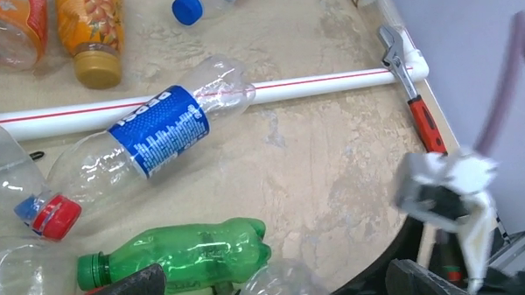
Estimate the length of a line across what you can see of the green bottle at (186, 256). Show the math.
Real size: about 15.9 cm
Edges: (78, 276), (265, 243)
Size in the image = sqrt((265 - 78)^2 + (276 - 243)^2) = 190 px
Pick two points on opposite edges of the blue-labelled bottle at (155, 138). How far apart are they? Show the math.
Real size: about 5.2 cm
Edges: (136, 109), (170, 161)
Size in the image = sqrt((170 - 136)^2 + (161 - 109)^2) = 62 px
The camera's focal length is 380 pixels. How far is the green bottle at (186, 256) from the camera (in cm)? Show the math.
Depth = focal length * real size / size in the image = 380 * 15.9 / 190 = 31.8 cm
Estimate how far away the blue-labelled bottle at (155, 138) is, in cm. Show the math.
Depth = focal length * real size / size in the image = 380 * 5.2 / 62 = 31.9 cm
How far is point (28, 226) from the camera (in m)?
0.281
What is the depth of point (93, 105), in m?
0.351
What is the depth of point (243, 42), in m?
0.494
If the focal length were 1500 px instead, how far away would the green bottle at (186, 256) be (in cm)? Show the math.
Depth = focal length * real size / size in the image = 1500 * 15.9 / 190 = 125.5 cm
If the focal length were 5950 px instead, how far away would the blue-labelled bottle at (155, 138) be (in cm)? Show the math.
Depth = focal length * real size / size in the image = 5950 * 5.2 / 62 = 499.0 cm
